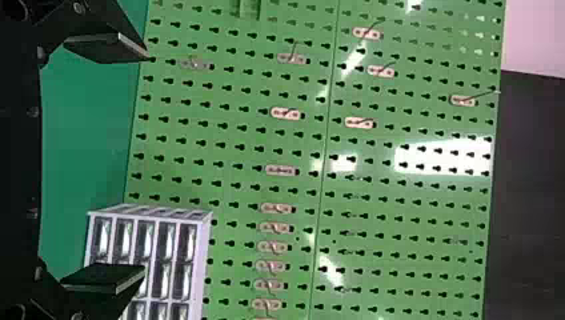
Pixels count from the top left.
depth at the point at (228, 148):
0.743m
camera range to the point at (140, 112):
0.723m
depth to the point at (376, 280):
0.775m
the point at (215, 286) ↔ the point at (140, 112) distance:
0.479m
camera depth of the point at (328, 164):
0.769m
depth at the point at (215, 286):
0.731m
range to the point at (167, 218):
0.587m
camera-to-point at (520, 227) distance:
0.890m
